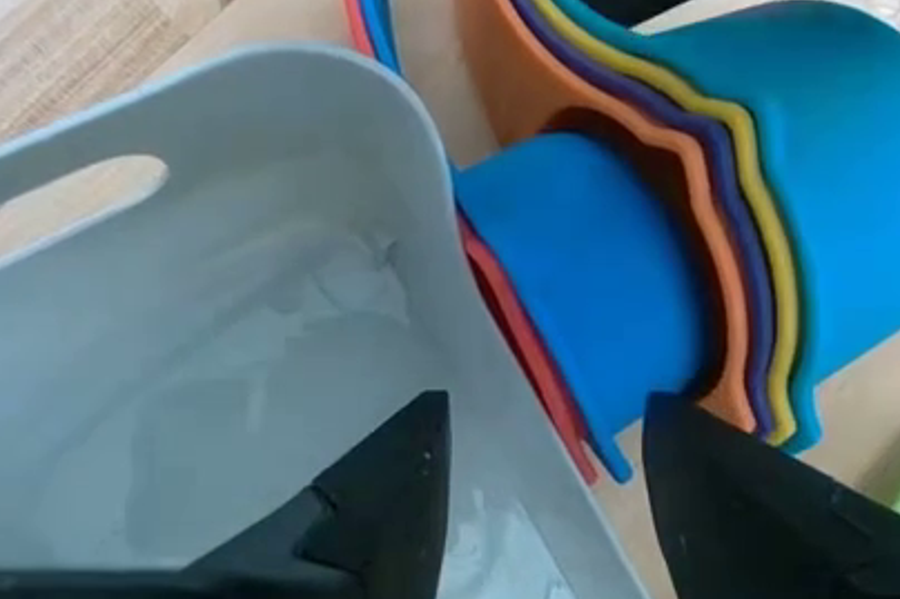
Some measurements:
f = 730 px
The off-center distance of the measuring cups seen at column 749, row 183 from the gripper centerline is 3.1 cm to the right.
Measured from the camera, the measuring cups seen at column 749, row 183 is 11.2 cm away.
Seen from the hand camera, aiming at the measuring cups seen at column 749, row 183 calls for a shift up.
